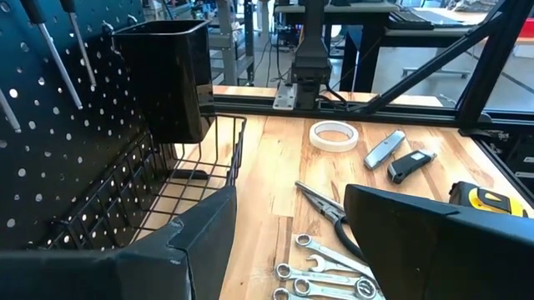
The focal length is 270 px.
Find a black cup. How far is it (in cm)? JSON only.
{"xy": [163, 75], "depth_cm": 28.0}
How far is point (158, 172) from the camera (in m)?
0.397
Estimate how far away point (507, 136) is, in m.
0.601
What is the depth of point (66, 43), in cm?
22.7
